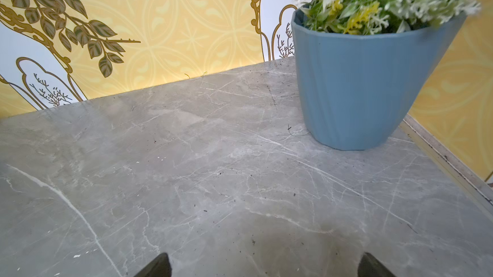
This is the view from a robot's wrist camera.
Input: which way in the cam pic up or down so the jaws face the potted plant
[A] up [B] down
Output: [A]
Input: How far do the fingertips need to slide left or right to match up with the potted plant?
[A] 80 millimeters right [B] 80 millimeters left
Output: [A]
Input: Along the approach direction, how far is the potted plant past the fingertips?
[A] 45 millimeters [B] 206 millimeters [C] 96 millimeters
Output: [C]
